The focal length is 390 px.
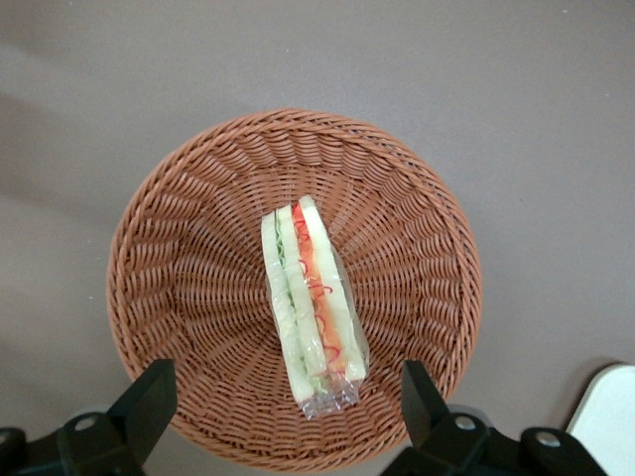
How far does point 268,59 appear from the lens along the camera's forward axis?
324mm

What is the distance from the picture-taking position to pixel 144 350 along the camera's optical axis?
12.44 inches

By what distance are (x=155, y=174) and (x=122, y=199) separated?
7.9 cm

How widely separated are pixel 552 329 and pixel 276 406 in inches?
10.48

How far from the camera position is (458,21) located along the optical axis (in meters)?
0.319

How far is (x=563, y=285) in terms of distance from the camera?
35.2cm

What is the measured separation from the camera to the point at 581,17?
31.9cm

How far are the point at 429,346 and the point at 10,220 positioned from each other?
387mm

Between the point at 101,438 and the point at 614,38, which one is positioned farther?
the point at 614,38

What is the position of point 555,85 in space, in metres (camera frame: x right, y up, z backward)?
(0.201, 0.135, -0.326)

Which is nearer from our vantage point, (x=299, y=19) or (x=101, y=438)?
(x=101, y=438)

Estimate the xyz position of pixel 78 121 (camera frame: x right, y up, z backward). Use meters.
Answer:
(-0.210, 0.106, -0.332)

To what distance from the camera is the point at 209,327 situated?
0.345 metres

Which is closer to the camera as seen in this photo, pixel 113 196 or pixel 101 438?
pixel 101 438

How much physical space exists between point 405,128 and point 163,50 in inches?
8.52

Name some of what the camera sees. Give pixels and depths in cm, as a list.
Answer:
- round reddish-brown wicker basket (190, 229): 33.5 cm

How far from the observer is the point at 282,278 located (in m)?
0.268

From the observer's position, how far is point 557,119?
330 millimetres
